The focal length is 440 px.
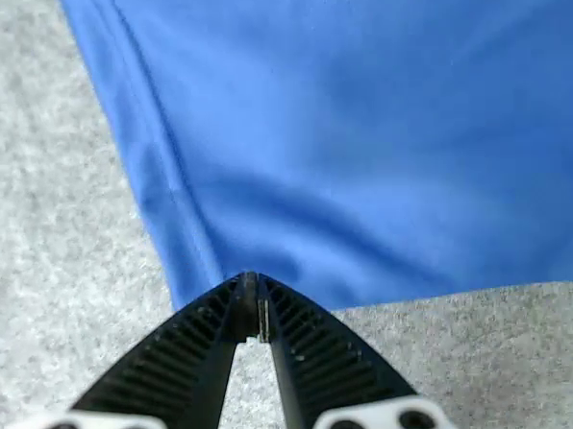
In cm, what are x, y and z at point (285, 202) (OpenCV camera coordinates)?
(-0.1, -0.5, 17.2)

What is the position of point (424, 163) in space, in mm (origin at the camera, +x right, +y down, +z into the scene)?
(52, -19, 167)

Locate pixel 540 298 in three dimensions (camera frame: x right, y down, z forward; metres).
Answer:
(0.105, 0.035, 0.186)

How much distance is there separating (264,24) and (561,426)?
0.22 m

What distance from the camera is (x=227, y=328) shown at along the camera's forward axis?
4.33 inches

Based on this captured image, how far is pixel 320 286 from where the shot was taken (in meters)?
0.18

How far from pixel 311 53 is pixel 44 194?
0.382ft

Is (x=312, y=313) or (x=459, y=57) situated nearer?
(x=312, y=313)

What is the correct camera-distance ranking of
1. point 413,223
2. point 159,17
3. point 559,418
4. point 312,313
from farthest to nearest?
point 559,418 → point 413,223 → point 159,17 → point 312,313

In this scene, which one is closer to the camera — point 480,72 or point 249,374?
point 480,72

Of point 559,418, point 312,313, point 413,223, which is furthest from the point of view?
point 559,418

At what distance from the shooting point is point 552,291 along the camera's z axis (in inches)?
7.27

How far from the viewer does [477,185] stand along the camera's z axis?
17.0 cm

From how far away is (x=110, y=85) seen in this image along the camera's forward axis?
0.16m

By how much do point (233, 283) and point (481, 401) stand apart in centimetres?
14.3

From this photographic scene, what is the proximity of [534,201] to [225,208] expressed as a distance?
0.390 feet

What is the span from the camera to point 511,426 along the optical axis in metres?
0.21

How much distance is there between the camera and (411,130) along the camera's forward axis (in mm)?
163

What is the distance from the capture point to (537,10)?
0.15 meters

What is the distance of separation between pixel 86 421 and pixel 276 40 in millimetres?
129

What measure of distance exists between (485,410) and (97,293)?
7.14 inches

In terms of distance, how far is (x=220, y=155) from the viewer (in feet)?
0.55

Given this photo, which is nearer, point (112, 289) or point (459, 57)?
point (459, 57)
